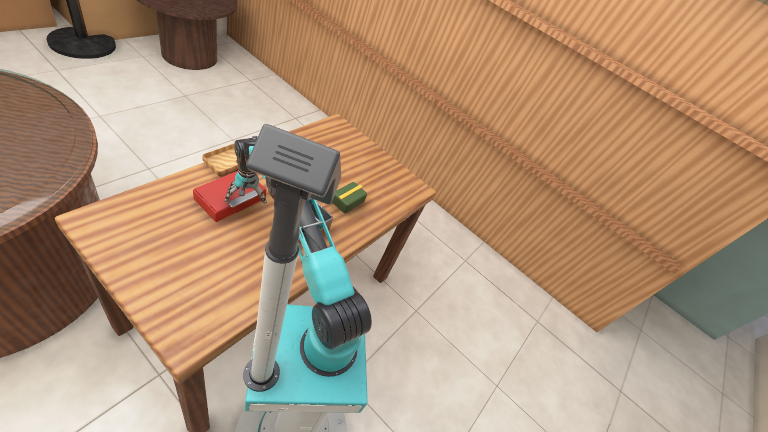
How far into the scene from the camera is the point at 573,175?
2.281 m

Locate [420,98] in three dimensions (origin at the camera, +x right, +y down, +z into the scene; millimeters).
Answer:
(254, -817, 2722)

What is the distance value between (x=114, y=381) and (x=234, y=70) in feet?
8.800

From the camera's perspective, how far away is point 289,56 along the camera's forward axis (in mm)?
3390

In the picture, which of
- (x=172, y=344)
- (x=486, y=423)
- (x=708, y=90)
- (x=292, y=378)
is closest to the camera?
(x=292, y=378)

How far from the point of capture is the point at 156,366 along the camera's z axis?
5.766 ft

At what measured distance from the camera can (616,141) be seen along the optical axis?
206.1 centimetres

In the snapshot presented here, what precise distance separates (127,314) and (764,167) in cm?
255.0

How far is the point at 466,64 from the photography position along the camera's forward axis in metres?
2.403

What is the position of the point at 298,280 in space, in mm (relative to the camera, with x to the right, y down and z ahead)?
(-297, 224, 1358)

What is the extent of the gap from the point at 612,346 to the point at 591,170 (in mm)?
1237

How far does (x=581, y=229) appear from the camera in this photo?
2391 mm

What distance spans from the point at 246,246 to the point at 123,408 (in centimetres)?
93.8

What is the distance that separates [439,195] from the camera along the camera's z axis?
9.818 feet

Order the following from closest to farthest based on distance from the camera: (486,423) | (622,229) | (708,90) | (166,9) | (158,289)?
(158,289)
(708,90)
(486,423)
(622,229)
(166,9)

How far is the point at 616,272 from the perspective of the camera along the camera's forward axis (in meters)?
2.368

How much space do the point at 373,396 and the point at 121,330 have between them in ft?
3.967

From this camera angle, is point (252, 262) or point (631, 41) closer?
point (252, 262)

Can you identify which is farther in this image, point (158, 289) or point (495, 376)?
point (495, 376)

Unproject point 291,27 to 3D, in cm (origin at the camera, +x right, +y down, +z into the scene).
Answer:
(-76.2, -155.2, 322.3)

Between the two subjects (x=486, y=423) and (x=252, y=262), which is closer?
(x=252, y=262)

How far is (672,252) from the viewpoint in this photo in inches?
83.51

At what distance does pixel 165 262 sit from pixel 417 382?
138.6cm
